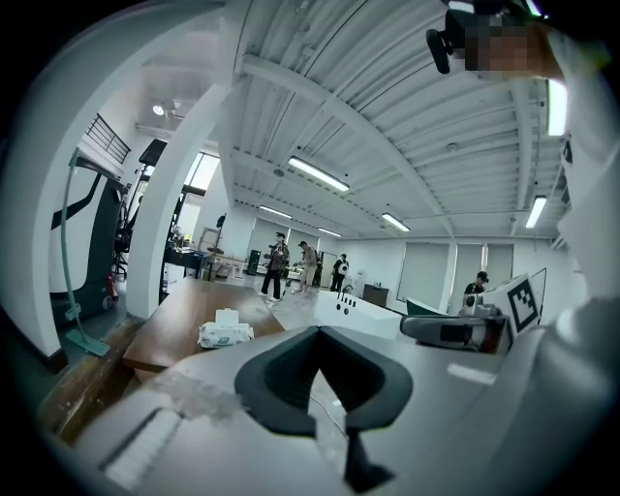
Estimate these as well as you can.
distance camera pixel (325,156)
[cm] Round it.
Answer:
225 centimetres.
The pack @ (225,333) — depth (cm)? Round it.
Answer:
43 centimetres.
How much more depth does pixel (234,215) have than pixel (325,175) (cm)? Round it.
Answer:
306 centimetres.
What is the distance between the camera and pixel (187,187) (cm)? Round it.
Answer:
474 centimetres.
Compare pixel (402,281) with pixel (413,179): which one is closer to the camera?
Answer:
Pixel (413,179).
